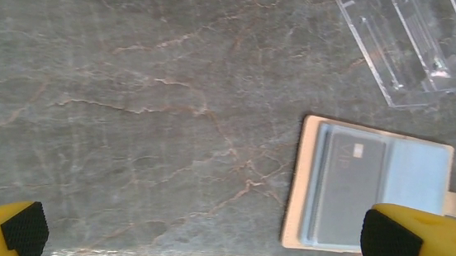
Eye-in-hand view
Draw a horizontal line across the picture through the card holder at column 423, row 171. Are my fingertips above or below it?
below
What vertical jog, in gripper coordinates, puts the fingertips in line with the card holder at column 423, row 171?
down by 10.8 centimeters
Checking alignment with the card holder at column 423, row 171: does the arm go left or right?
right
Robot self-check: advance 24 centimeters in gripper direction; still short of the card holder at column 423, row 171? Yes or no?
no
